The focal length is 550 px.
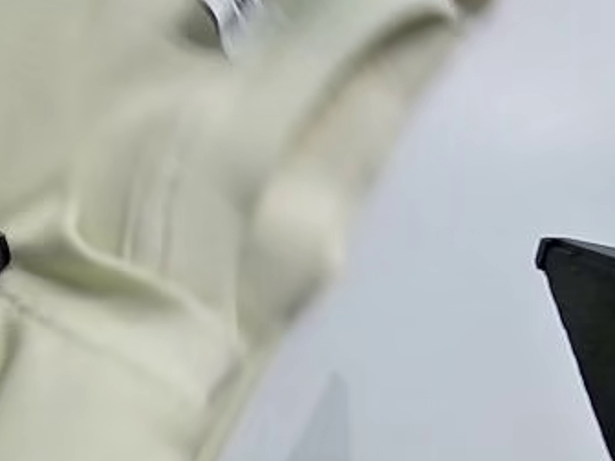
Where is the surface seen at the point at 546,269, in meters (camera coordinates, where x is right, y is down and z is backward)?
(0.043, 0.007, -0.102)

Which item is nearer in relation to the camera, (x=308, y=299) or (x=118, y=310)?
(x=118, y=310)

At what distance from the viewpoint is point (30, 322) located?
9.2 centimetres

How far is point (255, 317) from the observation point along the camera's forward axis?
0.12 m

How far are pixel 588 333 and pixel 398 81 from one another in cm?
8.2

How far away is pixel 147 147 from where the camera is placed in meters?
0.10

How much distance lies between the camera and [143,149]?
4.06 inches

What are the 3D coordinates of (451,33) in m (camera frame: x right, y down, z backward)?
(0.045, -0.062, -0.176)

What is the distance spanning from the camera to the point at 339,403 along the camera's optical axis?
0.458 ft

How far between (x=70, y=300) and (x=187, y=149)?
1.38 inches

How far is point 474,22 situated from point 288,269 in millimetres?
123

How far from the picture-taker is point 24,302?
9.2cm

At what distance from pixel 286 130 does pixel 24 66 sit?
5.2 centimetres

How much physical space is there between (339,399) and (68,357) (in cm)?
7.1

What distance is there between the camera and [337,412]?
0.14 m

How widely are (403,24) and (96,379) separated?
0.11 m

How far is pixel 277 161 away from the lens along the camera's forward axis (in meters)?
0.12

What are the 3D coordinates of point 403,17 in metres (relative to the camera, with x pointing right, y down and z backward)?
(0.024, -0.054, -0.141)

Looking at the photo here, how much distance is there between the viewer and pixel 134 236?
3.95 inches
